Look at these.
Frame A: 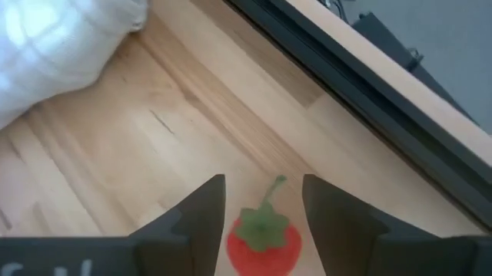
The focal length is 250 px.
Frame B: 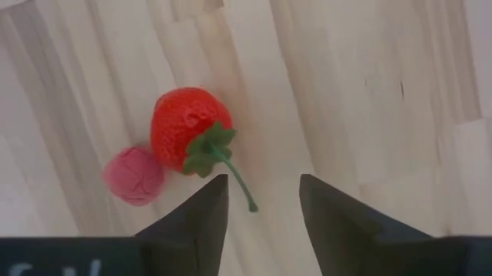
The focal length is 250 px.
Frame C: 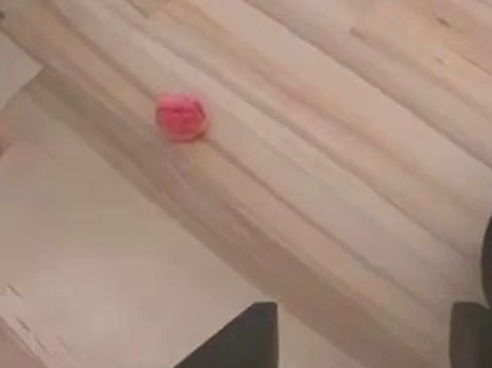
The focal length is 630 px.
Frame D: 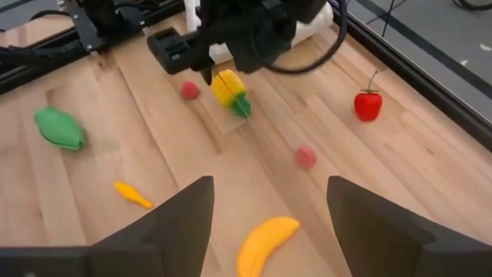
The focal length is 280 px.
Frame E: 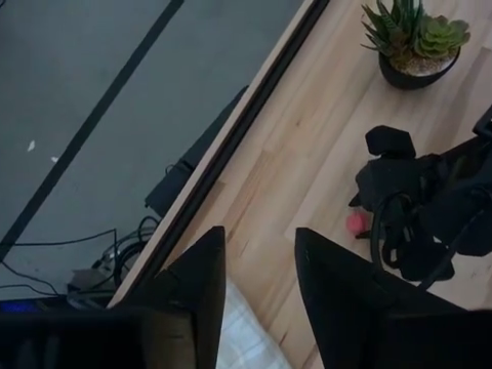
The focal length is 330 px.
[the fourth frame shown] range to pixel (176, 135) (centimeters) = 44
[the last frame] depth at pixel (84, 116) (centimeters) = 166
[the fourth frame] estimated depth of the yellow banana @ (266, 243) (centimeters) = 32
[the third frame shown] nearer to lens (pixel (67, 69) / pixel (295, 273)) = pixel (295, 273)
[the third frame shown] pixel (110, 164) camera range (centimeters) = 40
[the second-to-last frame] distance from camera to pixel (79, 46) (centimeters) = 53
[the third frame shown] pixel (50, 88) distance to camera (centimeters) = 43
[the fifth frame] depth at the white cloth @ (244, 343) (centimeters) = 41
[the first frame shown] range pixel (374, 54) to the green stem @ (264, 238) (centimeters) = 12
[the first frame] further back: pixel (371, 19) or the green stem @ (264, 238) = pixel (371, 19)
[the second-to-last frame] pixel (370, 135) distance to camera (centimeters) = 40
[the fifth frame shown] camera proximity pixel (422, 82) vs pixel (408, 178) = pixel (408, 178)
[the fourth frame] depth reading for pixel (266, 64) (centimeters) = 29
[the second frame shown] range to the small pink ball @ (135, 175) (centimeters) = 13
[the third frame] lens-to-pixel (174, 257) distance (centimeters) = 37
